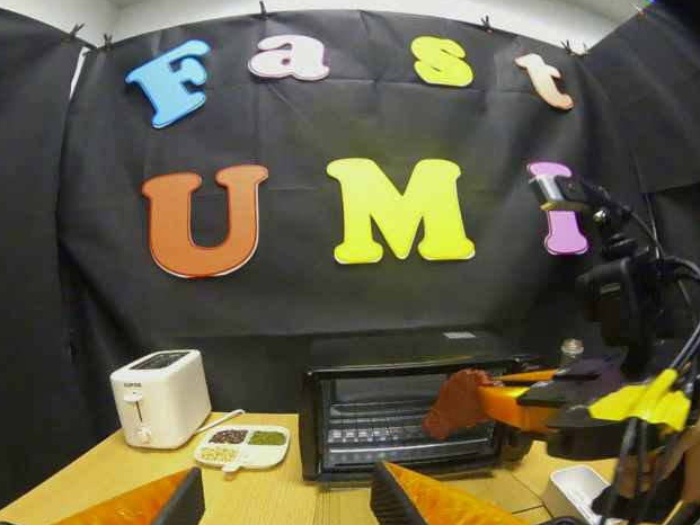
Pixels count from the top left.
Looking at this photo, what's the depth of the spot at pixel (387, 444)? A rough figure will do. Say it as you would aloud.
forty-five centimetres
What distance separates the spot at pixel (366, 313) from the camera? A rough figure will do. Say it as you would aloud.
seventy-six centimetres
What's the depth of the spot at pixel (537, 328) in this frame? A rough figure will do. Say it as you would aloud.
seventy-nine centimetres
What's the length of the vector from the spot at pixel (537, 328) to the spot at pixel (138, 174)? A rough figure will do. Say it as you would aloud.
one hundred five centimetres
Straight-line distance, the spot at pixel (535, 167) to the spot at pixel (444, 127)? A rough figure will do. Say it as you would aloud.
twenty-six centimetres
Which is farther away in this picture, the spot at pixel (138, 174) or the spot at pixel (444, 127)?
the spot at pixel (444, 127)
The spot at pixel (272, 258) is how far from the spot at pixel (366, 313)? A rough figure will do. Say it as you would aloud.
twenty-four centimetres
